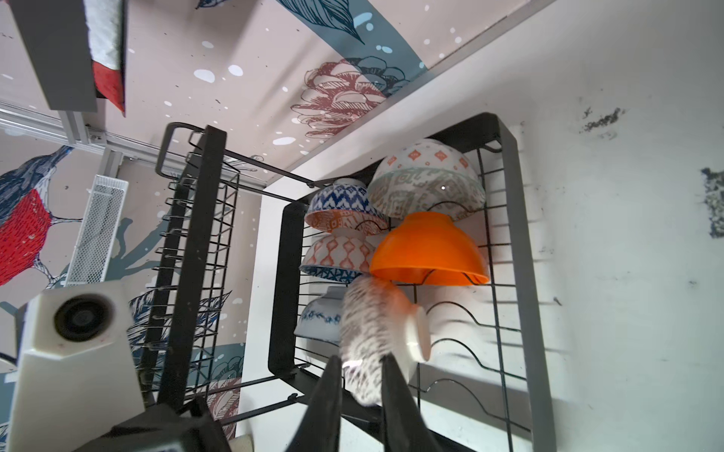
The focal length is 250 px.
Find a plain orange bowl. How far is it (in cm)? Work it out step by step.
Position in the image: (426, 251)
Edges: (379, 245), (479, 251)
Size in the image = √((479 - 379)² + (251 - 245)²) = 100 px
Actual size ≈ 8.6 cm
Depth = focal length × actual size / size in the image = 250 × 8.6 / 100 = 21.5 cm
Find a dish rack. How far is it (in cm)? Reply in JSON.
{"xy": [182, 325], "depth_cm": 20.1}
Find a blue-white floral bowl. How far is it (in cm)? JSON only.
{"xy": [340, 208], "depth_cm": 30.2}
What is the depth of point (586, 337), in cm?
20.5
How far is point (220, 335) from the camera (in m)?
0.714
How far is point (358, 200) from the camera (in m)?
0.311
